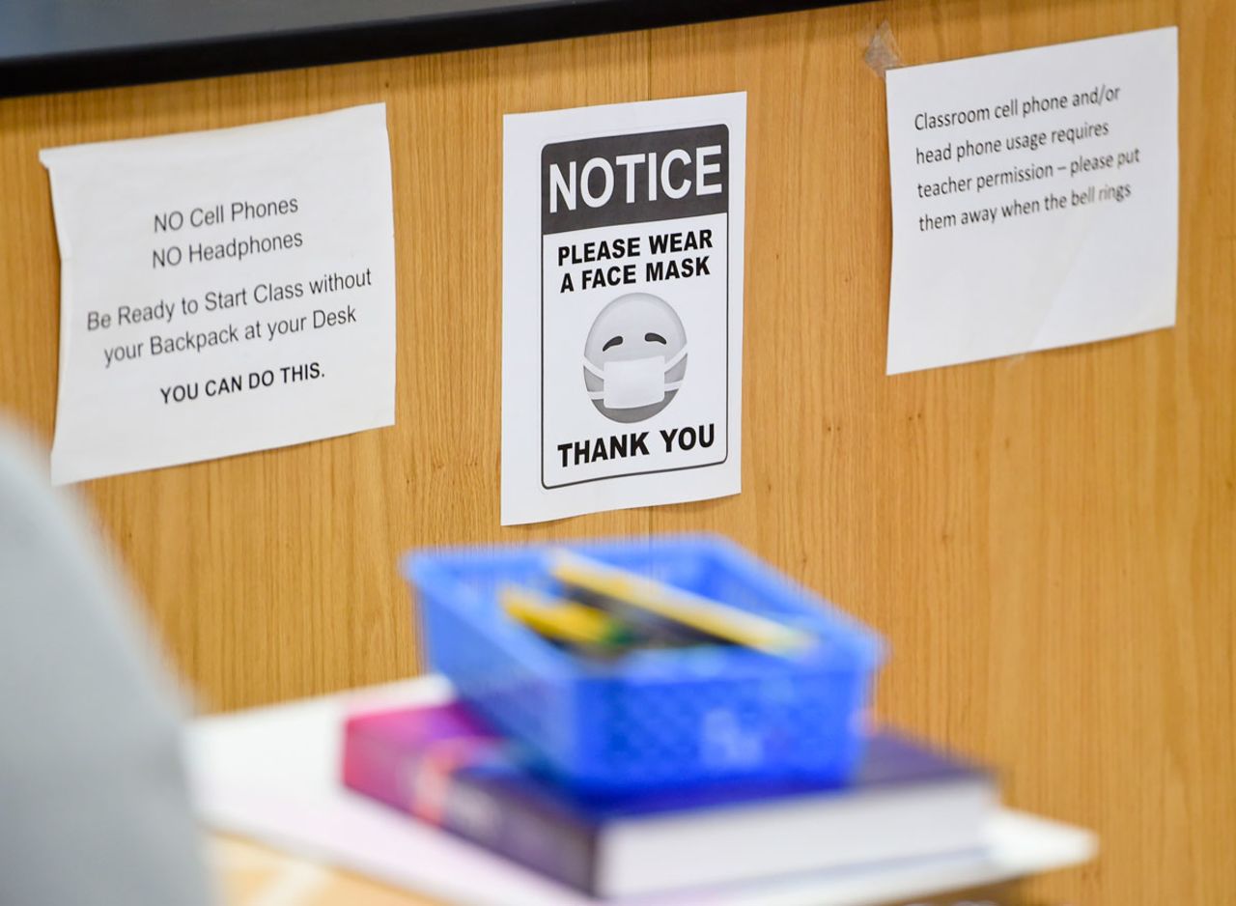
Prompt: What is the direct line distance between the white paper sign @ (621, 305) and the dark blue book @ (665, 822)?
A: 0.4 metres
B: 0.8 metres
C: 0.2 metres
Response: B

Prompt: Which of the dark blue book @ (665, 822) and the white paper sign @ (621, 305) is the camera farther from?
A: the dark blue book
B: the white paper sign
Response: B

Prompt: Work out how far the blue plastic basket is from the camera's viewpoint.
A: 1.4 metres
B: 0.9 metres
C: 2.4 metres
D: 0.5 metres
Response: A

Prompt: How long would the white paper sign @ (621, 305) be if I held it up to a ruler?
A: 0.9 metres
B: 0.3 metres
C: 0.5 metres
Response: B

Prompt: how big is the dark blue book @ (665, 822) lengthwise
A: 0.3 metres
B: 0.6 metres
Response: A

